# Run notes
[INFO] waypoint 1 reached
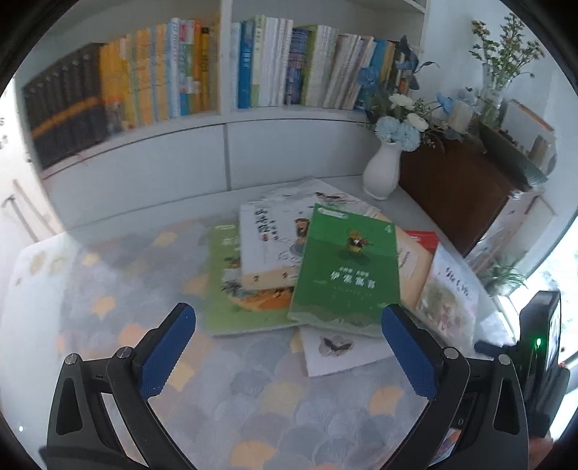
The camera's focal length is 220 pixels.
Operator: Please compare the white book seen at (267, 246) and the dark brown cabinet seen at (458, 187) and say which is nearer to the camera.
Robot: the white book
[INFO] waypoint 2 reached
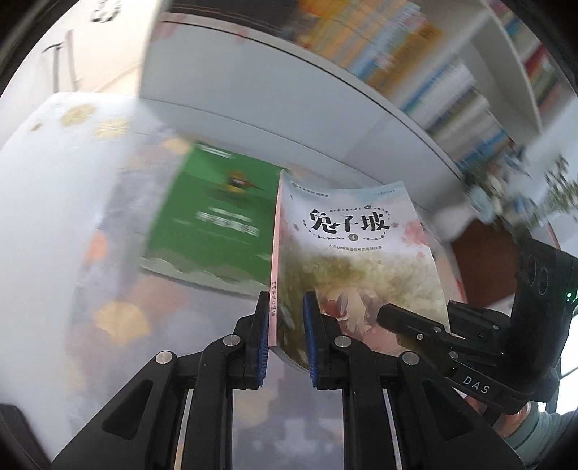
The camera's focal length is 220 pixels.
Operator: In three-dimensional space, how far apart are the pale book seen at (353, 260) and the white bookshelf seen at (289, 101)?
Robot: 35.1 cm
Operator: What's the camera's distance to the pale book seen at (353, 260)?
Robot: 18.9 cm
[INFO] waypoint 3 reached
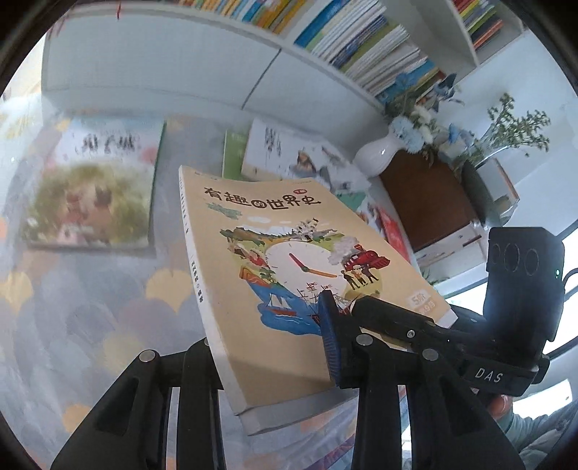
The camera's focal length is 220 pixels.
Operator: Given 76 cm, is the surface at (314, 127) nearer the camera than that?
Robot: yes
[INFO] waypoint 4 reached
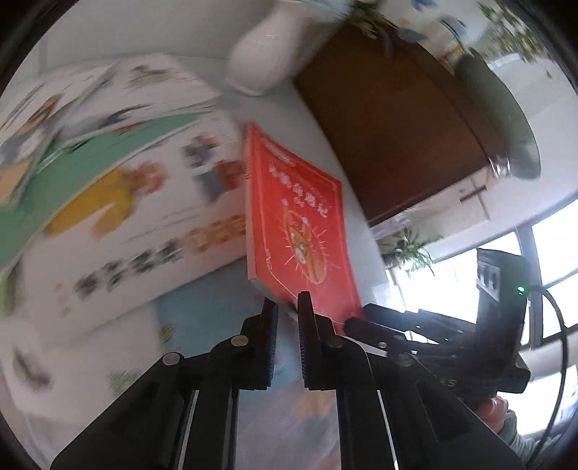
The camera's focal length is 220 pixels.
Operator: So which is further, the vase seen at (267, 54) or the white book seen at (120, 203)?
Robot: the vase
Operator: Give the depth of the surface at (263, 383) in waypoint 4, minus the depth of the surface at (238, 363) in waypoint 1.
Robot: -19.0 cm
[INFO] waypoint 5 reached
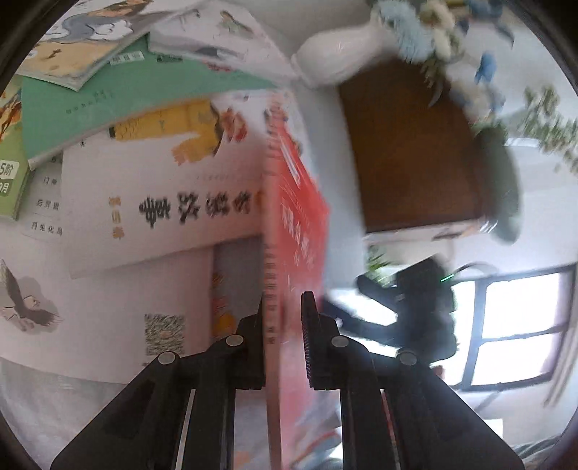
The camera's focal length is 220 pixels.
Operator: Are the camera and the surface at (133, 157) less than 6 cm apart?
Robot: no
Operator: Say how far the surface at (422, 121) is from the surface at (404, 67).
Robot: 14.9 cm
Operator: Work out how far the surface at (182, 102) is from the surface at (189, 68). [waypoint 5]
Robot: 3.5 cm
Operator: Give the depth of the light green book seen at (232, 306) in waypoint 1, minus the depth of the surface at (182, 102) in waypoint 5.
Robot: 19.2 cm
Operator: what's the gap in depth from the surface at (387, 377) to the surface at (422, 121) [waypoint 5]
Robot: 24.5 cm
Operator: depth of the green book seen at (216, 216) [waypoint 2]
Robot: 26.2 cm
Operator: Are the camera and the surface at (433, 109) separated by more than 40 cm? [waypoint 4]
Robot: no
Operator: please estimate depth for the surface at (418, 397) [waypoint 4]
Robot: 4.6 cm
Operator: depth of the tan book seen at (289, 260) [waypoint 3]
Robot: 14.9 cm
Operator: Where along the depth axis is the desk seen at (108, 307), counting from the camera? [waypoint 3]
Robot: 15.9 cm
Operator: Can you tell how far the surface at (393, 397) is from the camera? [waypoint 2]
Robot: 5.6 cm
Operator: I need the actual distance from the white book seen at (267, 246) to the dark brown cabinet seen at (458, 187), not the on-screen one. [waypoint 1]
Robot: 50.0 cm
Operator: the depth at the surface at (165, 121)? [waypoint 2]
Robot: 31.3 cm
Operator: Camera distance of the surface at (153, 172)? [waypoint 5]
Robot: 9.8 cm
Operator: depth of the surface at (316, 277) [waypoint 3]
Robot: 14.5 cm
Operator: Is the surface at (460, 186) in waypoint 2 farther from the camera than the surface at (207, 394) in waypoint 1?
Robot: yes
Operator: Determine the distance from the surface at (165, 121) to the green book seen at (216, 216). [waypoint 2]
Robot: 23.1 cm
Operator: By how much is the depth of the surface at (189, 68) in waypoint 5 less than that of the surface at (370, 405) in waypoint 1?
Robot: 11.0 cm
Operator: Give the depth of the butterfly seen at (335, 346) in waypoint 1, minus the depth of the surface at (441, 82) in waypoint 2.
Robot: -4.5 cm
